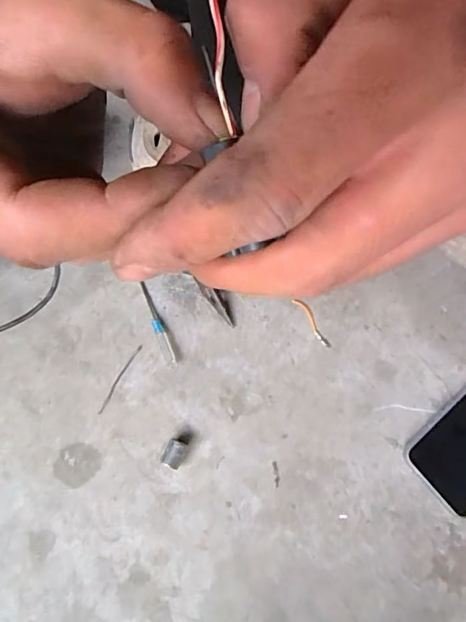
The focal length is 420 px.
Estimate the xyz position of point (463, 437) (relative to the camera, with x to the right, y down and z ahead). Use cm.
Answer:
(22.3, 12.2, 40.9)

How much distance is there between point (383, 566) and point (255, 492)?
0.133 meters

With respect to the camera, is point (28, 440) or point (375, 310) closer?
point (28, 440)

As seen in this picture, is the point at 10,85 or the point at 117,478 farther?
the point at 117,478

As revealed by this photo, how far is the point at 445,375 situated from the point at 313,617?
261 millimetres

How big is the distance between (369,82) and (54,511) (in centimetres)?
43.6

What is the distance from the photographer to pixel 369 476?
0.408 meters

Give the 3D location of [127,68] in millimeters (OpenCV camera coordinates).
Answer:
(-25, -57, 100)

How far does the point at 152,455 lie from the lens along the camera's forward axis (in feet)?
1.340

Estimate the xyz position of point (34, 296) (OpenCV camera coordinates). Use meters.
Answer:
(-0.210, -0.015, 0.449)

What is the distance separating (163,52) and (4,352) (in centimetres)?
41.4

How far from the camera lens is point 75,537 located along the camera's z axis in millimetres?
388

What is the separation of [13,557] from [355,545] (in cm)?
31.3

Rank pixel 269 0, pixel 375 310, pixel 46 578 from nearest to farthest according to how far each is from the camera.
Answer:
pixel 269 0 → pixel 46 578 → pixel 375 310

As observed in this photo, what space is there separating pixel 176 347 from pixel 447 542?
1.041 ft

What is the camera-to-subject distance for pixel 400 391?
430 mm

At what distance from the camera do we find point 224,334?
442 millimetres

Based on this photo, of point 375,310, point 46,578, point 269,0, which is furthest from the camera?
point 375,310

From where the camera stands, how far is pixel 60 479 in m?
0.398

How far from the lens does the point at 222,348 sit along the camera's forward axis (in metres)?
0.438

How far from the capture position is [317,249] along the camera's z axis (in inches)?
3.87

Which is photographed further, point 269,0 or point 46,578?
point 46,578

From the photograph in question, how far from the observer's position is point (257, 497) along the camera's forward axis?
0.400 m
